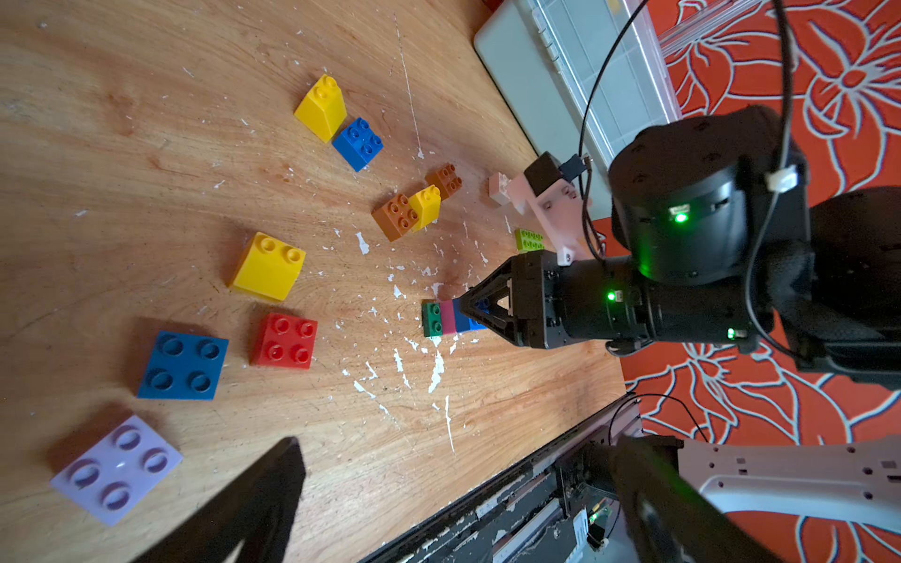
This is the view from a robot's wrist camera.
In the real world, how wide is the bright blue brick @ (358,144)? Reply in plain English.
Width-wise, the bright blue brick @ (358,144) comes in at 1.4 inches.
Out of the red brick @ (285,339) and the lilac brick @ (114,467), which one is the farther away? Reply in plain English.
Of the pair the red brick @ (285,339) and the lilac brick @ (114,467), the one farther out is the red brick.
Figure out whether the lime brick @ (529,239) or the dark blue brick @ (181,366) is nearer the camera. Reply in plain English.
Between the dark blue brick @ (181,366) and the lime brick @ (529,239), the one closer to the camera is the dark blue brick.
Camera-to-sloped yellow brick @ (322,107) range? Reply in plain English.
In this image, the depth of the sloped yellow brick @ (322,107) is roughly 9.9 inches.
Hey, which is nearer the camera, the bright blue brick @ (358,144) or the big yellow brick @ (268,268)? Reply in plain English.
Comparing the bright blue brick @ (358,144) and the big yellow brick @ (268,268), the smaller distance from the camera belongs to the big yellow brick.
